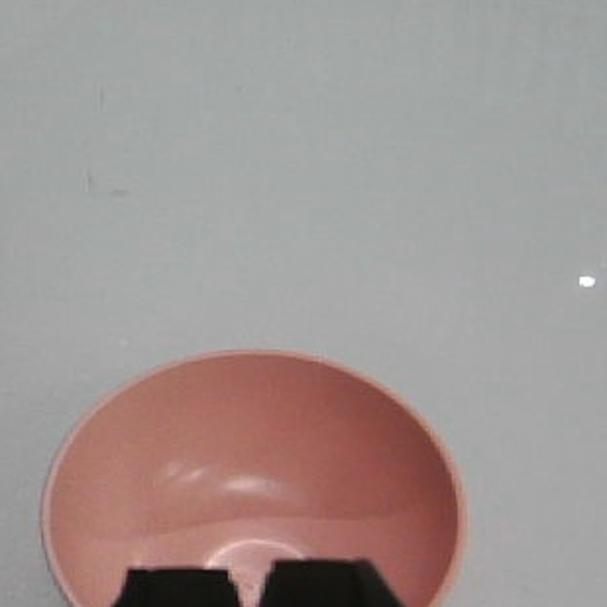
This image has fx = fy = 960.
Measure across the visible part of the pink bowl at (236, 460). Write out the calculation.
Actual size ≈ 14.9 cm
Edges: (45, 496), (457, 481)
Size in the image = √((457 − 45)² + (496 − 481)²) = 412 px
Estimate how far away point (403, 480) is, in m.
0.369
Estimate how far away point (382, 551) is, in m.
0.364
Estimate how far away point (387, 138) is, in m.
0.583
